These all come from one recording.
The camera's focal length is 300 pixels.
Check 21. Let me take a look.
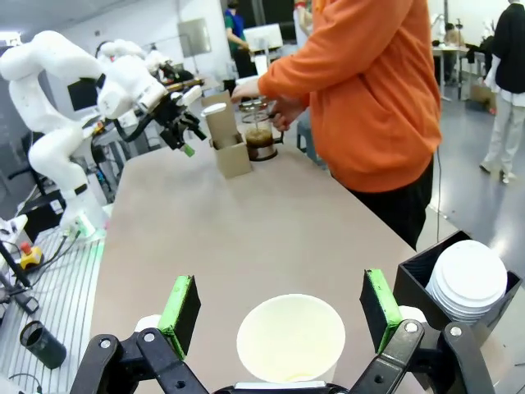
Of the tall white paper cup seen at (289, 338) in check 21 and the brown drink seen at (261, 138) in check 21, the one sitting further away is the brown drink.
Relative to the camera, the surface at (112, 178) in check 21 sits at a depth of 7.7 ft.
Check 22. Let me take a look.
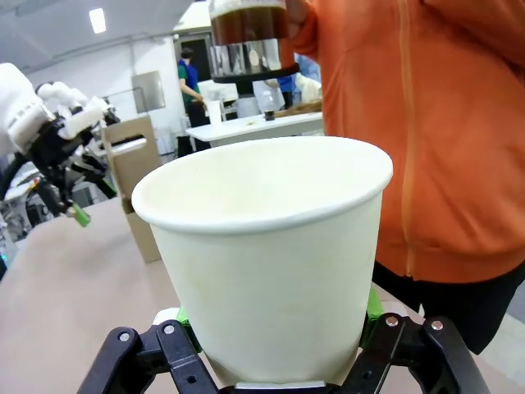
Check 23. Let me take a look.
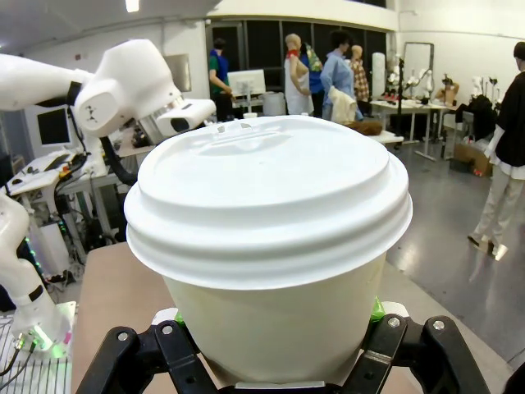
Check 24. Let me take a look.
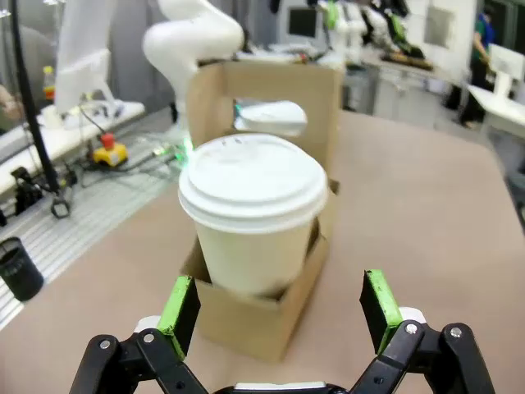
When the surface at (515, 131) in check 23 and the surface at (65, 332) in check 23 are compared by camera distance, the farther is the surface at (515, 131) in check 23.
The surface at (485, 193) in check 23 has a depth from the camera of 10.1 ft.
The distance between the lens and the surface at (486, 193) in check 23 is 10.0 ft.
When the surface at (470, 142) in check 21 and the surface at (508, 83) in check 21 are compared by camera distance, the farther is the surface at (470, 142) in check 21.
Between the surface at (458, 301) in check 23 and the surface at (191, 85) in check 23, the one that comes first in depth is the surface at (458, 301) in check 23.
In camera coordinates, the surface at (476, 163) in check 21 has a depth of 7.7 ft.
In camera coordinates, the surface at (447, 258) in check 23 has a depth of 6.9 ft.
